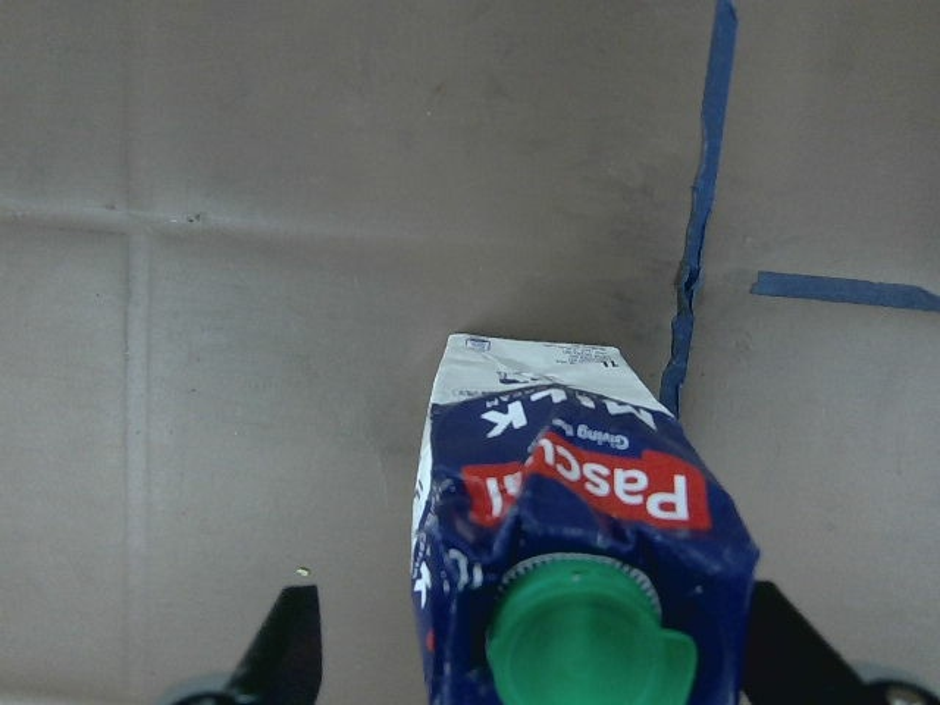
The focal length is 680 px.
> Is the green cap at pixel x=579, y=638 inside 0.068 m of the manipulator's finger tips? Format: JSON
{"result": true}
